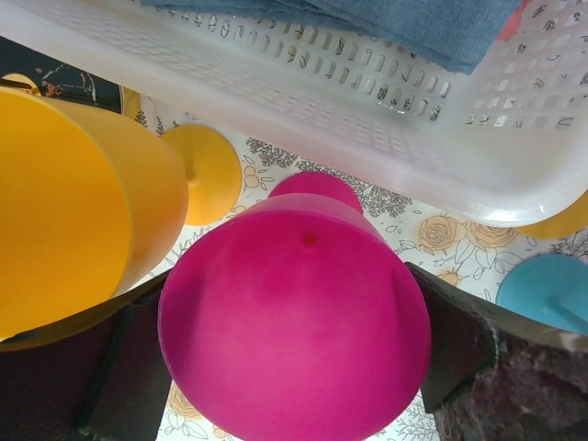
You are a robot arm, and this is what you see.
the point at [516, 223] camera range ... 0.156 metres.
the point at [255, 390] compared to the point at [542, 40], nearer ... The point at [255, 390].
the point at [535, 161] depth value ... 0.162 metres.
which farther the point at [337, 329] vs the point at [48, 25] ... The point at [48, 25].
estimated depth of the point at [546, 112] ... 0.169 metres.
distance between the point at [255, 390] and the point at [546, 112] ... 0.178 metres.
